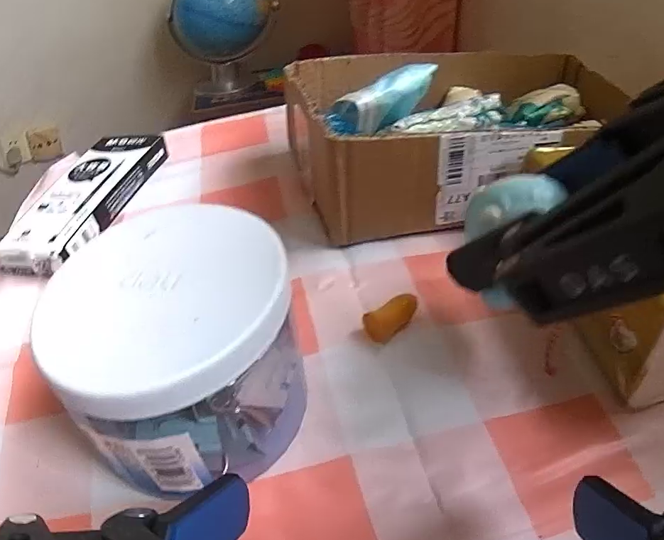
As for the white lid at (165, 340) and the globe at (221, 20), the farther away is the globe.
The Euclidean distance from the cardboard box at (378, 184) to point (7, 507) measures 9 inches.
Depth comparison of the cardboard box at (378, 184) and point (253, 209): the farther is point (253, 209).
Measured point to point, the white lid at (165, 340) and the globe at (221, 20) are 37 inches apart.
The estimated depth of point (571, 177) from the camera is 8 inches.
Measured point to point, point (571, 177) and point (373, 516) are 6 inches apart.
